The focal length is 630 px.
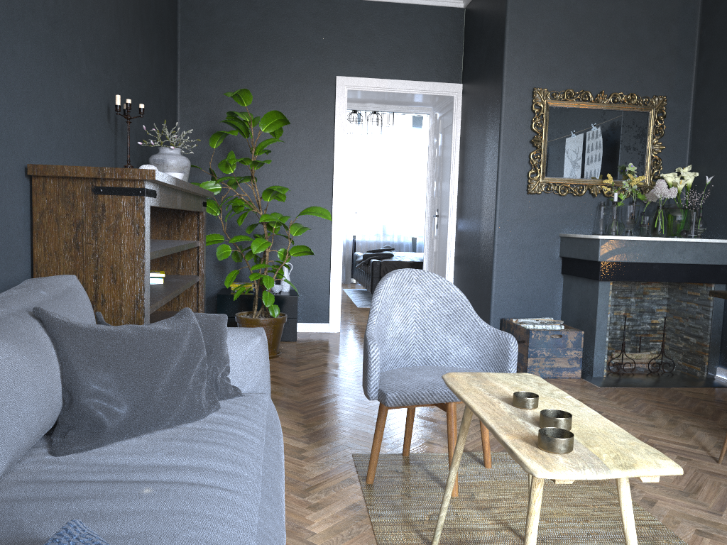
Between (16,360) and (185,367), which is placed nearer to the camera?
(16,360)

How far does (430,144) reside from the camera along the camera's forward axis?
6.64 m

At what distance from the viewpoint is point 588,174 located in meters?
4.71

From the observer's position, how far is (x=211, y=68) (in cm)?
542

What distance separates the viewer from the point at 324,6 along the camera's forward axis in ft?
18.0

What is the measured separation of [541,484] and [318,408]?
7.10ft

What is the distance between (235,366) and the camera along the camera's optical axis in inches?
85.6

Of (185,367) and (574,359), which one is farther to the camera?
(574,359)

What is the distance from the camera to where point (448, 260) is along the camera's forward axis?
581cm

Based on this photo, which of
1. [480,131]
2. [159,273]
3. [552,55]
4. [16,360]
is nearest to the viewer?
[16,360]

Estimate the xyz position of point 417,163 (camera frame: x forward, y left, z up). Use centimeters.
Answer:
(1072, -91, 203)

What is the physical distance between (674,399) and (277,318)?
2.63 meters

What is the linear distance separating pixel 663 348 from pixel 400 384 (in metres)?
2.97

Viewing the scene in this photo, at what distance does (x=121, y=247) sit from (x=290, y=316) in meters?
2.83

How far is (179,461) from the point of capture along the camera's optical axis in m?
1.51

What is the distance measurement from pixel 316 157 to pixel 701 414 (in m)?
3.62

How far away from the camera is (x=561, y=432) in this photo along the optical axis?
133 cm

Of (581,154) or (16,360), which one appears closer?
(16,360)

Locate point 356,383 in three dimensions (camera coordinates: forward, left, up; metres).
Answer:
(3.93, 0.05, -0.63)

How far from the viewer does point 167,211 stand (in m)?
4.14

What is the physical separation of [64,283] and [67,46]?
1307mm

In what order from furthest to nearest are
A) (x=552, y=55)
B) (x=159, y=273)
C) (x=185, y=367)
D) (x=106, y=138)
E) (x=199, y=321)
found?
1. (x=552, y=55)
2. (x=159, y=273)
3. (x=106, y=138)
4. (x=199, y=321)
5. (x=185, y=367)

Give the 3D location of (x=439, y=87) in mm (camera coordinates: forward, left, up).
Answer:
(5635, -677, 1746)
